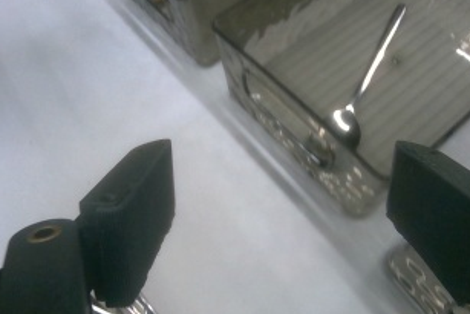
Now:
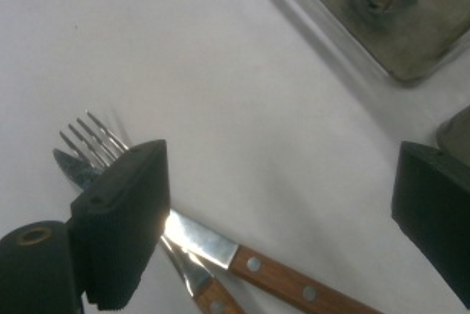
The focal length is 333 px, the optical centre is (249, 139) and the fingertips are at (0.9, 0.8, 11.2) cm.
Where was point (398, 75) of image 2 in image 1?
[352, 211]
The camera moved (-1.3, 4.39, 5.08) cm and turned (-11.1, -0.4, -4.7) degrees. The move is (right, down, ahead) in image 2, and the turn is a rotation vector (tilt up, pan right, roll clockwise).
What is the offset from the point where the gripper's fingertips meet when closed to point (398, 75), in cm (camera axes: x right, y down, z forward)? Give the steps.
Same point in image 1: (352, 211)
Lens distortion: small
Without the rotation = (352, 211) rotated by (11.1, 0.4, 4.7) degrees = (348, 154)
Disparity in y = 154 − 75 = 79 px
Pixels from centre = 154 − 139 = 15 px
Depth = (focal length × move down − pixels from centre × move ahead) / disparity = (333 × 4.39 − 15 × 5.08) / 79 = (1461.87 − 76.2) / 79 = 1385.67 / 79 = 17.5 cm
Right of the camera = (x − centre x) × depth / focal length = (398 − 249) × 17.5 / 333 = 7.8 cm
Down from the camera = (y − centre y) × depth / focal length = (75 − 139) × 17.5 / 333 = -3.4 cm
From the fingertips = (right, down, depth) − fingertips = (7.8, -3.4, 17.5) − (0.9, 0.8, 11.2) = (6.9, -4.2, 6.3) cm
Between the fingers? no
